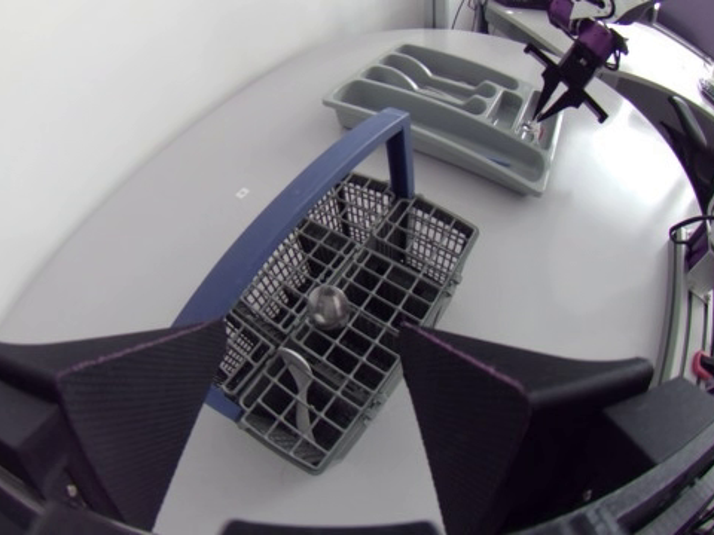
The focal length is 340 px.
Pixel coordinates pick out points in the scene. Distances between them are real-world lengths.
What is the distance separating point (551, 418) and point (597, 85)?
0.926 metres

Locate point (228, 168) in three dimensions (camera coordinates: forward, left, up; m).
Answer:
(0.503, 0.208, 0.160)

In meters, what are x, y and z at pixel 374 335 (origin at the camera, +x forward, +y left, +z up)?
(0.233, -0.012, -0.047)

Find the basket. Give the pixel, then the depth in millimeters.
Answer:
[426,237], 259 millimeters

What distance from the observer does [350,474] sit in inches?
10.78

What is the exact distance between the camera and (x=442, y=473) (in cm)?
7.4

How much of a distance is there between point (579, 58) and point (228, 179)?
0.578 metres

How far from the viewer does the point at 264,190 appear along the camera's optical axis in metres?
0.468

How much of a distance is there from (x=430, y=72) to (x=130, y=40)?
0.591m

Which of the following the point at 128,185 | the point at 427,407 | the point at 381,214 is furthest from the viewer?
the point at 128,185

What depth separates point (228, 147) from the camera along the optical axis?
533 mm

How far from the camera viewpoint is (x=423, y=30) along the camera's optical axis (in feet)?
2.490

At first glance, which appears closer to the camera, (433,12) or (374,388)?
(374,388)

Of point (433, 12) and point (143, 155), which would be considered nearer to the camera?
point (143, 155)

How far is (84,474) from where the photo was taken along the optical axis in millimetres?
35

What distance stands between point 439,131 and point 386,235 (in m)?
0.318

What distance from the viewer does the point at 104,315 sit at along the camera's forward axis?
1.235 feet

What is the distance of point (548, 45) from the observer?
2.446ft
